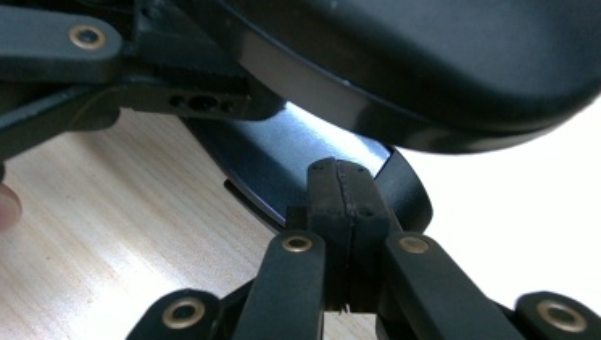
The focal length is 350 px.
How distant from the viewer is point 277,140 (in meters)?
0.122

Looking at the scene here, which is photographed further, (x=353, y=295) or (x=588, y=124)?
(x=588, y=124)

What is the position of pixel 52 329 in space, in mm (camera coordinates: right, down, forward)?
(-80, 52, 113)

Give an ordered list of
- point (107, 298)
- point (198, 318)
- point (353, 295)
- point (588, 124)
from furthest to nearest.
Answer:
point (588, 124) → point (107, 298) → point (353, 295) → point (198, 318)

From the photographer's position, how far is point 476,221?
0.128 m

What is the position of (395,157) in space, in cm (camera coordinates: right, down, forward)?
(3.3, -0.4, 12.1)

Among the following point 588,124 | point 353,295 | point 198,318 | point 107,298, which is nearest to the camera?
point 198,318

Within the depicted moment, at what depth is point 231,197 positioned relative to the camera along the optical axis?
0.128m

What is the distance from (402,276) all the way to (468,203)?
8.4 cm

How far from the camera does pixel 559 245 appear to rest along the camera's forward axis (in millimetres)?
126

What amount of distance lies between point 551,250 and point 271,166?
106 millimetres

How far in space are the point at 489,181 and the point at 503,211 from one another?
12 millimetres

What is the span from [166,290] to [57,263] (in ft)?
0.129

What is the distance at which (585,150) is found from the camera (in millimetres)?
138

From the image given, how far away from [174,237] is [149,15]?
77 millimetres

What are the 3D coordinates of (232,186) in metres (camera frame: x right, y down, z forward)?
(-0.025, 0.006, 0.128)

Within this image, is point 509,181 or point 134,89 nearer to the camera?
point 134,89

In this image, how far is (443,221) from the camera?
128 millimetres

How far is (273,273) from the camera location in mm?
60

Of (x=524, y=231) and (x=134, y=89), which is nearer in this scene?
(x=134, y=89)

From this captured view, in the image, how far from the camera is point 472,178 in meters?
0.133

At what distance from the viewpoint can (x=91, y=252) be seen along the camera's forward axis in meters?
0.121

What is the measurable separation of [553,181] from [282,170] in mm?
106
